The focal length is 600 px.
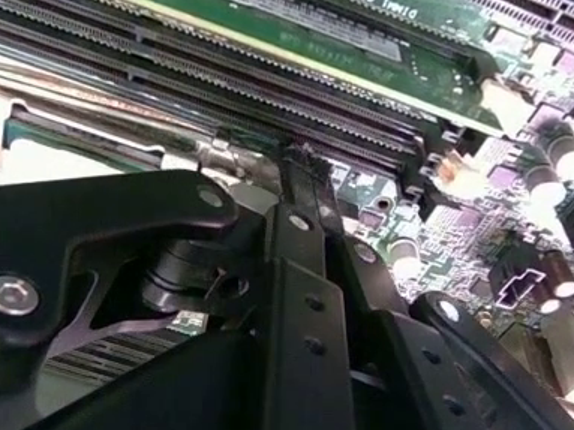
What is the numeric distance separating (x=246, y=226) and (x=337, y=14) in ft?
0.157

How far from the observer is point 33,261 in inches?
3.09

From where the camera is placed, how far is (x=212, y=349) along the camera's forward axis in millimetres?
85

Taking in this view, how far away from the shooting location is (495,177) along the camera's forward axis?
6.14 inches

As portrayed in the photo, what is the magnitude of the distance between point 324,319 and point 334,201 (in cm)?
6.2

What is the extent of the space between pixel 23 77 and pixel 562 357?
0.165 m

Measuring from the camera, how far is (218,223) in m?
0.109

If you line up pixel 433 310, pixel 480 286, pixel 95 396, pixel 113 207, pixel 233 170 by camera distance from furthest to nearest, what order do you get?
1. pixel 480 286
2. pixel 233 170
3. pixel 433 310
4. pixel 113 207
5. pixel 95 396

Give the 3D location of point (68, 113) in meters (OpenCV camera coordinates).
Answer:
(-0.055, -0.026, 0.147)

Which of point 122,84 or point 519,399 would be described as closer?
point 519,399

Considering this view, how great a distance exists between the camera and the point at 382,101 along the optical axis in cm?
14.4

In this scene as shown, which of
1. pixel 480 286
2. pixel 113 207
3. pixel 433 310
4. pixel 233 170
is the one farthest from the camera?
pixel 480 286

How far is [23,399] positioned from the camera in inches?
2.87

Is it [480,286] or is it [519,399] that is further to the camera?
[480,286]

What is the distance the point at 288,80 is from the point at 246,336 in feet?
0.228

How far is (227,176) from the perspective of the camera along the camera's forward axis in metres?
0.154

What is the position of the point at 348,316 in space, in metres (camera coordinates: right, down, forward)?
(0.011, 0.019, 0.113)

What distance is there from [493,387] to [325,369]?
0.147ft

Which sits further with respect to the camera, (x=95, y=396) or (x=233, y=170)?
(x=233, y=170)

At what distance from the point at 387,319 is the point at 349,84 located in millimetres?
62

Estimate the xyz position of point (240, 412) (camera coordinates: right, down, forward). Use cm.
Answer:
(-0.6, 2.5, 7.6)

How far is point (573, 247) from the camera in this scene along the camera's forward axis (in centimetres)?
15.6

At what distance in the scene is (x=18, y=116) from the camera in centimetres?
14.8
